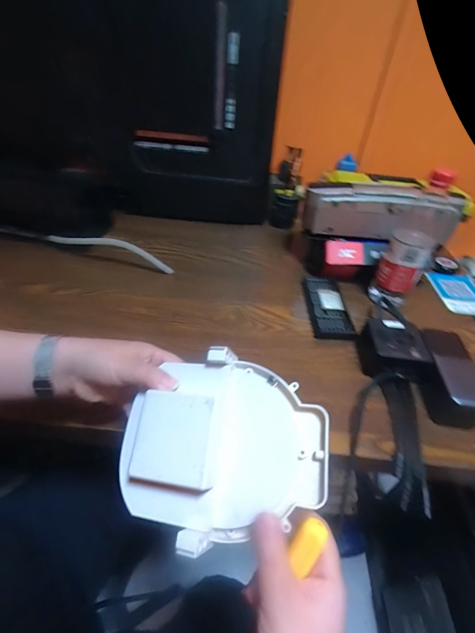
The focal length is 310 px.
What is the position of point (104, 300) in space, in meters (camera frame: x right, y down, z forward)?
(-0.234, -0.029, 0.540)

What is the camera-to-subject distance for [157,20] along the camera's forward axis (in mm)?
387

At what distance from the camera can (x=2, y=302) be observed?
1.812 feet

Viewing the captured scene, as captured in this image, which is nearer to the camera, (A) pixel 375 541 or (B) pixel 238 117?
(B) pixel 238 117

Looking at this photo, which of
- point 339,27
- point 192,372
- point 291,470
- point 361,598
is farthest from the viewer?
point 361,598

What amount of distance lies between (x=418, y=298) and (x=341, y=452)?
14.90 inches

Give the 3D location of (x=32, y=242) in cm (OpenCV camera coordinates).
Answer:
(-45.0, -16.3, 67.6)

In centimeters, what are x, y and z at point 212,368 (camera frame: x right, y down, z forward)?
(-2.3, 4.7, 28.0)

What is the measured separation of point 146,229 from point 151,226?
0.049 feet

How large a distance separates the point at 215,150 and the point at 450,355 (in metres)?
0.64

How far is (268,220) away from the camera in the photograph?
0.80 metres

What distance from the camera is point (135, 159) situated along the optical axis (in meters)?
0.74

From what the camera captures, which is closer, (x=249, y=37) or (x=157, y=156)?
(x=249, y=37)

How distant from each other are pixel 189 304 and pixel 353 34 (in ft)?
2.05

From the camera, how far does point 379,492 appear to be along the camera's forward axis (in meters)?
0.91

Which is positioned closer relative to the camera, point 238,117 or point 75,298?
point 75,298

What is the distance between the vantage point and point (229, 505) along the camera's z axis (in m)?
0.23

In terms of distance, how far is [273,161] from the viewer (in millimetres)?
763

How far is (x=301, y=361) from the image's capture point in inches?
17.91

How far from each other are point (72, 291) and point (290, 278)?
41.1 cm

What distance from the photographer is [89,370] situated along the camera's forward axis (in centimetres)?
29.2

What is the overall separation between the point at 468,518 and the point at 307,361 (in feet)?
2.17

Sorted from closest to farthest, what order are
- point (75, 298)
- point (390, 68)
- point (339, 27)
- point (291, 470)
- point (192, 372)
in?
point (291, 470) → point (192, 372) → point (75, 298) → point (339, 27) → point (390, 68)
